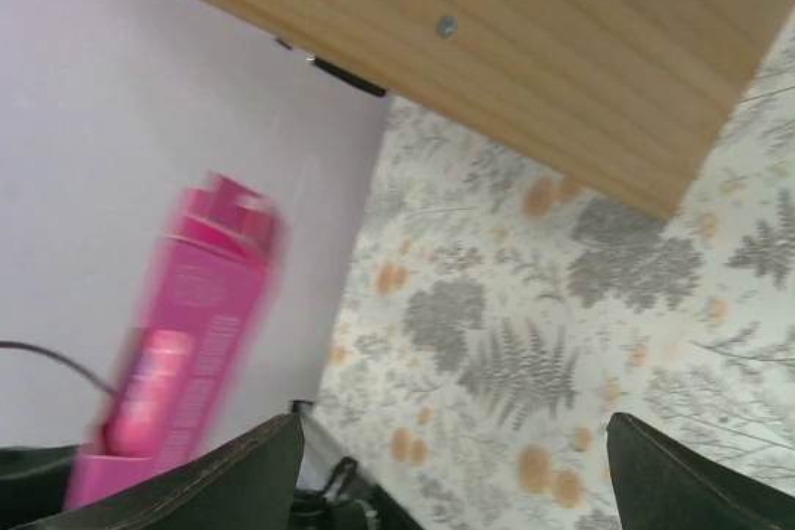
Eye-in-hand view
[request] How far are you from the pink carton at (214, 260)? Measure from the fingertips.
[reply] 8cm
